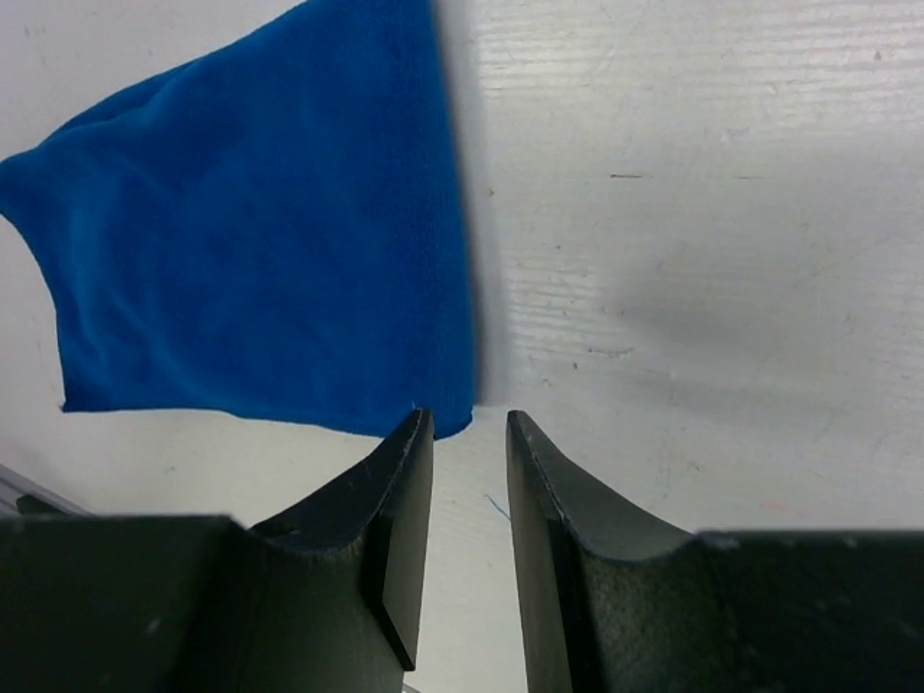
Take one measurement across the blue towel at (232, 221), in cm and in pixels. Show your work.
Real size: about 16.4 cm
Edges: (215, 52), (252, 416)
Apparent size = sqrt((252 - 215)^2 + (416 - 52)^2) = 366 px
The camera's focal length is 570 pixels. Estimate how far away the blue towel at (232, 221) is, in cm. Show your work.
Depth = focal length * real size / apparent size = 570 * 16.4 / 366 = 25.5 cm
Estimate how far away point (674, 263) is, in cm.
17.5
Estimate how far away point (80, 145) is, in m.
0.27
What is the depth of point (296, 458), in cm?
30.4
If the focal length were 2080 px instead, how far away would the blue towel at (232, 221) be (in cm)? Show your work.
Depth = focal length * real size / apparent size = 2080 * 16.4 / 366 = 93.2 cm
